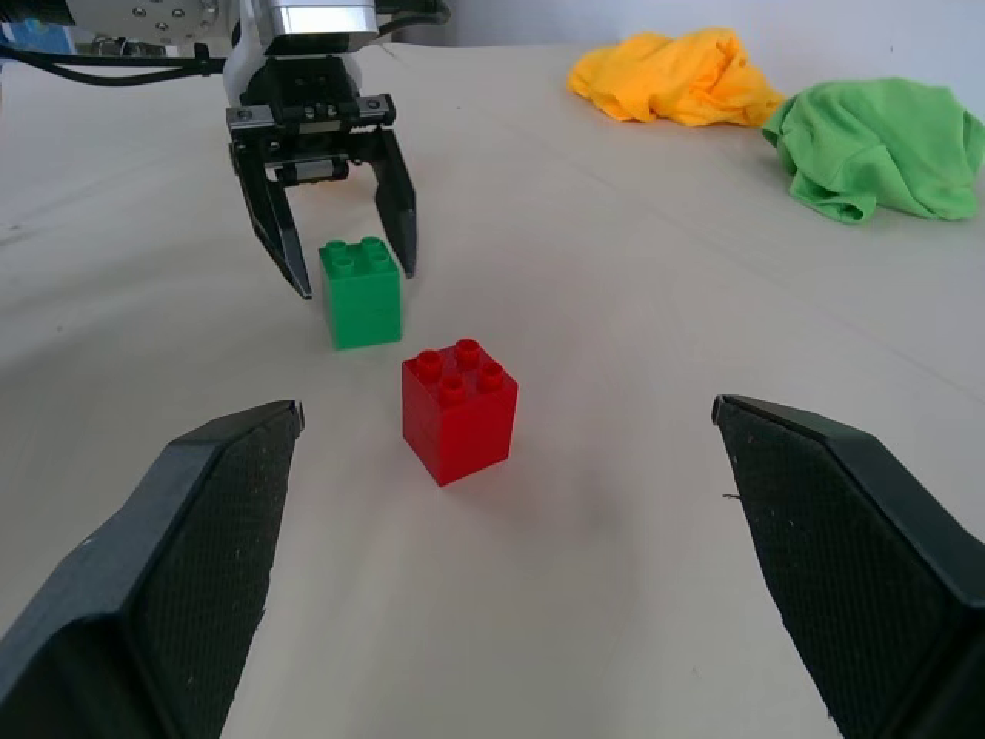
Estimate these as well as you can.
- Longest visible extent of the green studded plastic block located at (360,276)?
- The object referred to as the green studded plastic block located at (360,276) is roughly 47 mm long.
- 20 mm wide hole, the green studded plastic block located at (360,276) pass or not
- no
- How far off is the green studded plastic block located at (360,276) from whoever took this picture?
- The green studded plastic block located at (360,276) has a depth from the camera of 265 mm.
